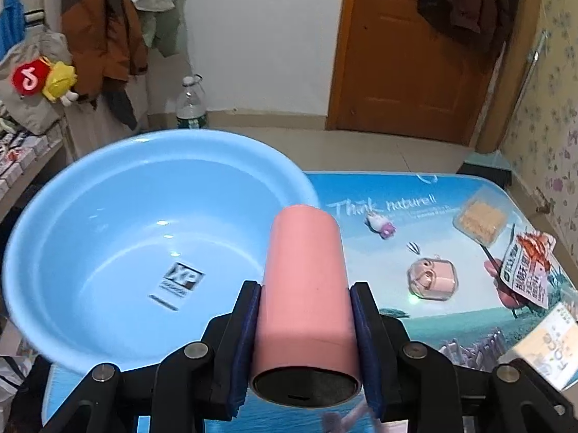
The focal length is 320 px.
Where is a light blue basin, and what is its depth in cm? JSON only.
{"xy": [142, 242], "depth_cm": 31.2}
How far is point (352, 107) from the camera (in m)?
1.653
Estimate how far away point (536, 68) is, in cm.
119.7
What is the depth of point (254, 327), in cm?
9.4
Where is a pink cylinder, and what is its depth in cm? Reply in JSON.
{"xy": [305, 360], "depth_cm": 8.1}
